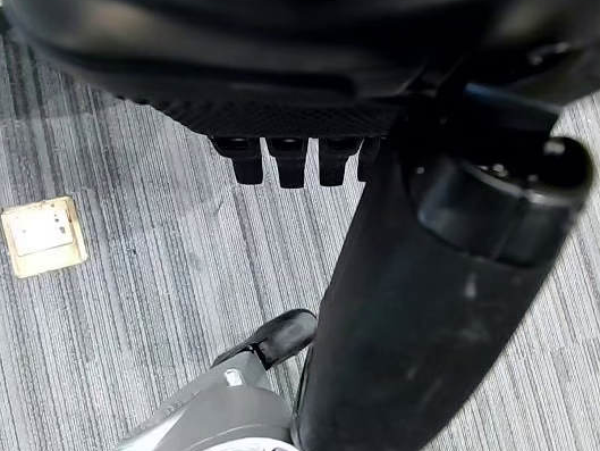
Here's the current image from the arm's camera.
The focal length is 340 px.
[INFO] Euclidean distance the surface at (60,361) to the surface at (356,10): 0.73 metres.
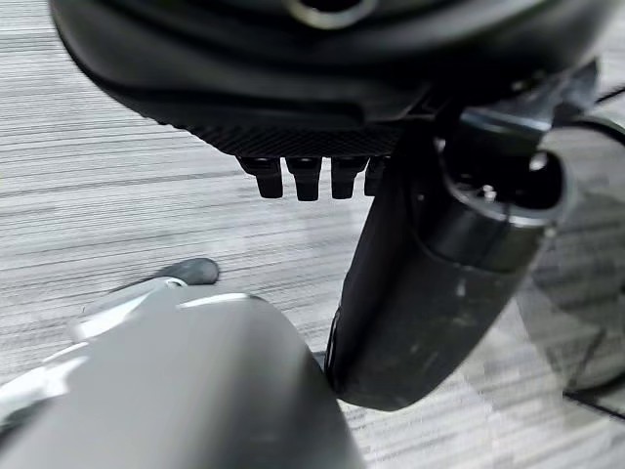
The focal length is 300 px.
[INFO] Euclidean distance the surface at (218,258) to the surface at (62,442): 0.55 metres.
